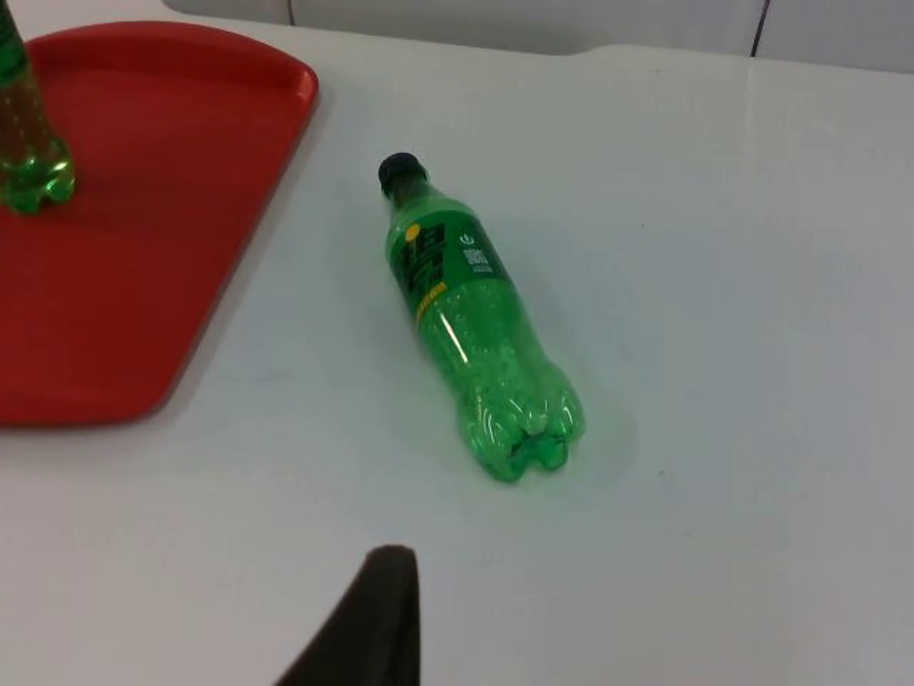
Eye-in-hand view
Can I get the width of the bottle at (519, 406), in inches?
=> Just about 2.2 inches.
